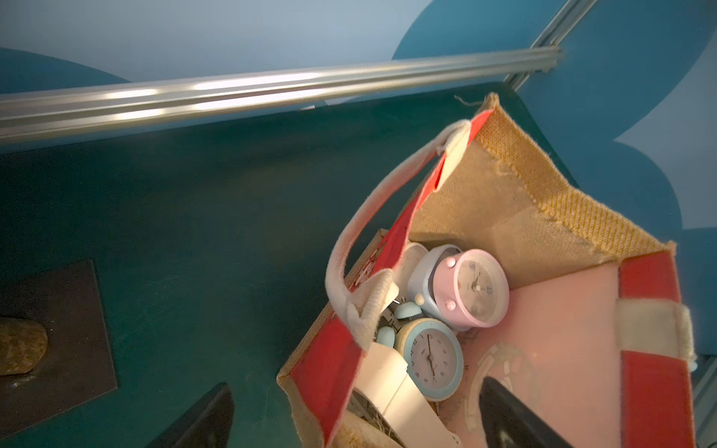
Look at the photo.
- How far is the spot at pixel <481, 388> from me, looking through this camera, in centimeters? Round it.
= 9
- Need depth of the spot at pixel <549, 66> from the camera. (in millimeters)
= 593
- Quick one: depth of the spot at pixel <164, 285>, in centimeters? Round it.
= 31
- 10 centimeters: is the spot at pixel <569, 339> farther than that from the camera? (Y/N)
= Y
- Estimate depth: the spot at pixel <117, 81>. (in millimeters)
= 313
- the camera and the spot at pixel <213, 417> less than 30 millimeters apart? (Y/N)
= N
